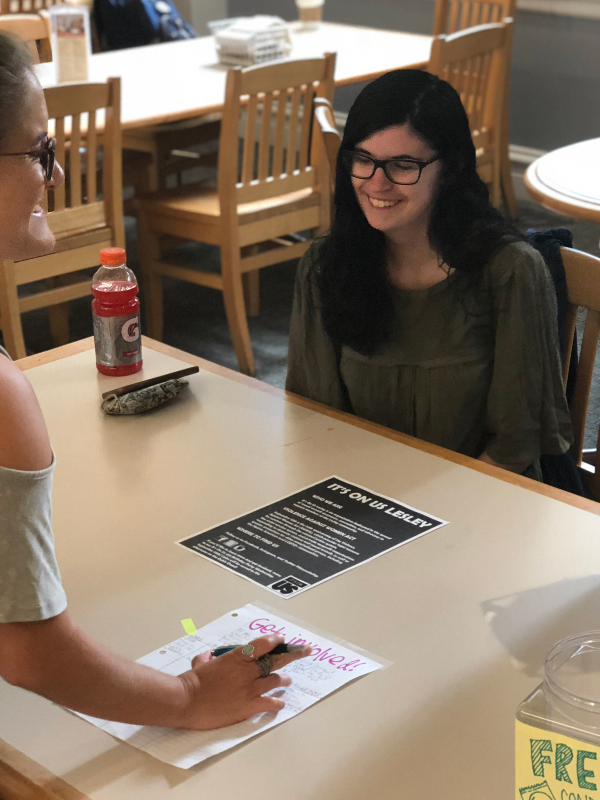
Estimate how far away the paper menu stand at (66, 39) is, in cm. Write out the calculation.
Edges: (67, 5), (75, 81)
Physical span ~ 25.7 cm
Span in pixels = sqrt((75 - 67)**2 + (81 - 5)**2) = 76 px
Focal length ~ 1180 px
Distance from the camera = focal length * physical span / span in pixels = 1180 * 25.7 / 76 = 399.0 cm
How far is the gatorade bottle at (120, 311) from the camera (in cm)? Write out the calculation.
Edges: (112, 247), (119, 375)
Physical span ~ 21.3 cm
Span in pixels = sqrt((119 - 112)**2 + (375 - 247)**2) = 128 px
Distance from the camera = focal length * physical span / span in pixels = 1180 * 21.3 / 128 = 196.4 cm
